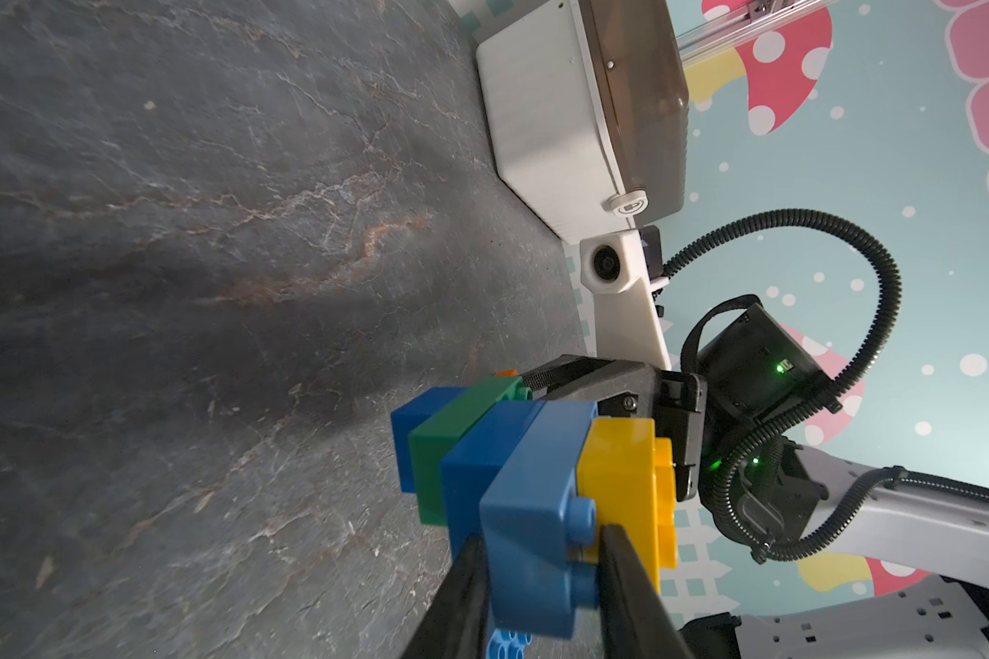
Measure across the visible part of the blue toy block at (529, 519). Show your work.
Real size ≈ 2.4 cm
Opposite edges: (481, 520), (595, 519)
Size in pixels = sqrt((595 - 481)^2 + (520 - 519)^2) = 114 px
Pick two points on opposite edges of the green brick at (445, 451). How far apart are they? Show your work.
Real size ≈ 5.3 cm
Opposite edges: (417, 495), (496, 377)
Size in pixels = sqrt((496 - 417)^2 + (495 - 377)^2) = 142 px
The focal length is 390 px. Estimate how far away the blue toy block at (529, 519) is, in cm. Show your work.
Depth = focal length * real size / size in pixels = 390 * 2.4 / 114 = 8.2 cm
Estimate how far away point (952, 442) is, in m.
0.577
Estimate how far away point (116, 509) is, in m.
0.104
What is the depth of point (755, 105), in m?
0.639
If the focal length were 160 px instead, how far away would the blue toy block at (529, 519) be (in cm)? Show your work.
Depth = focal length * real size / size in pixels = 160 * 2.4 / 114 = 3.4 cm
